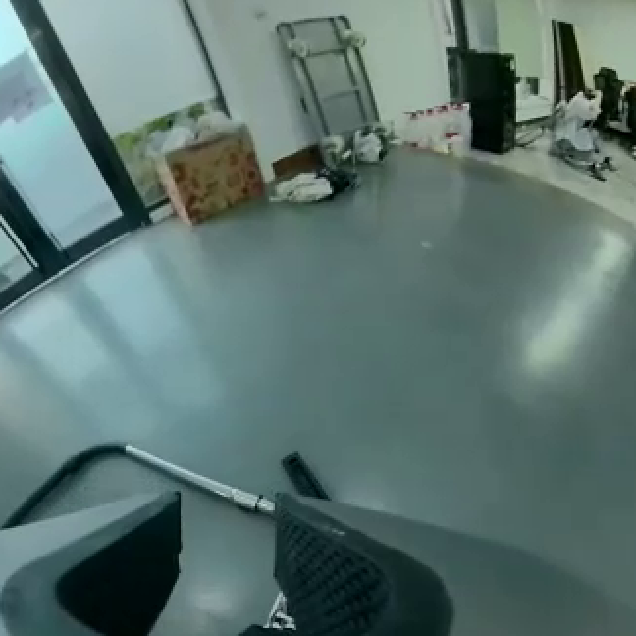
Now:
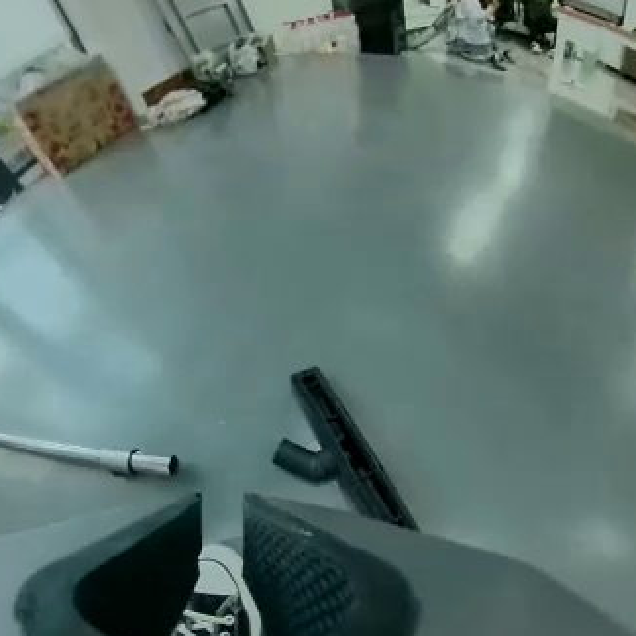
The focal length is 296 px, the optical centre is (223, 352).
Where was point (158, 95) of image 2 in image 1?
[286, 168]
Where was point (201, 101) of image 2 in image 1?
[328, 189]
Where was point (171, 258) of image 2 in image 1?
[300, 349]
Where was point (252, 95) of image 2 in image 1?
[370, 186]
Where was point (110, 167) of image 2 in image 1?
[237, 228]
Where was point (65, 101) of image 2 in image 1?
[209, 161]
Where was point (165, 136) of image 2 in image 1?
[289, 211]
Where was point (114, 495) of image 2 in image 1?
[236, 527]
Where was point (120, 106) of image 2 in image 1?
[253, 173]
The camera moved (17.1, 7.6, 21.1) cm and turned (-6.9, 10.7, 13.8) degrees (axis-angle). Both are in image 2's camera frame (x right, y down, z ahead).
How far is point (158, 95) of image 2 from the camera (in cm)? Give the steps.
Match in image 1: (286, 168)
Lens distortion: too large to triangulate
Depth: about 159.0 cm
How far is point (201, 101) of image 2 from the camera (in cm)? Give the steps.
Match in image 1: (328, 189)
Lens distortion: too large to triangulate
Depth: about 122.0 cm
